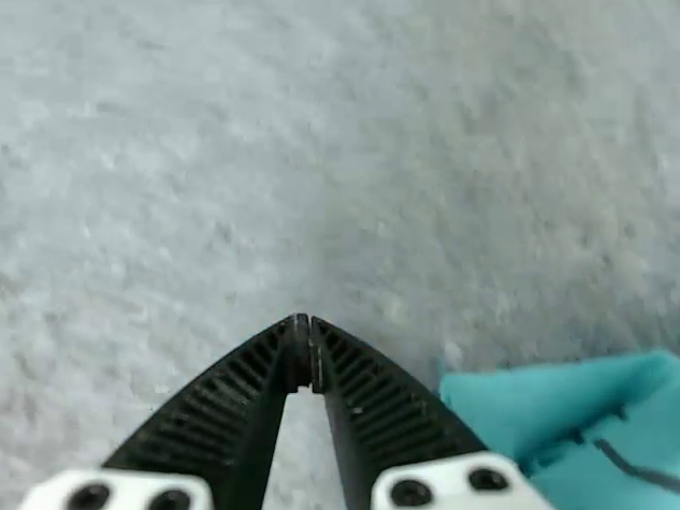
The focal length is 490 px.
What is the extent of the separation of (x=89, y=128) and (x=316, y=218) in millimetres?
73

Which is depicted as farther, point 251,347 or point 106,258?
point 106,258

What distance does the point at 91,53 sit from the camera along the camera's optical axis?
145 millimetres

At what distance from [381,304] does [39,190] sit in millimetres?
109

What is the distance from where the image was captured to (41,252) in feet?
0.480

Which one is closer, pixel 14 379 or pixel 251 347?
pixel 251 347

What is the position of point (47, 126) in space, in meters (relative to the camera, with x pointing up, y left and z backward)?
(0.039, 0.088, -0.145)

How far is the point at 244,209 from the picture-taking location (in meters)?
0.147

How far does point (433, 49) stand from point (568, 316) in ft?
0.295

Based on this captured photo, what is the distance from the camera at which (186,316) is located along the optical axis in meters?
0.148

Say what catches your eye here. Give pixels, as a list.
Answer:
- teal shirt (556, 406)

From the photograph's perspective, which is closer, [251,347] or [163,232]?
[251,347]

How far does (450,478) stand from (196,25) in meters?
0.138

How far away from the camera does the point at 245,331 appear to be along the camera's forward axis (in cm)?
14.8

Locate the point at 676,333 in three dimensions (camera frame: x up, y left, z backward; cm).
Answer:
(-2.4, -10.1, -15.0)

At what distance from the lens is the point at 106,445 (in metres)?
0.148

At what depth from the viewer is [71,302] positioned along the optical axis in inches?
5.79

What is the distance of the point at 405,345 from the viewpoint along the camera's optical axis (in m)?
0.150
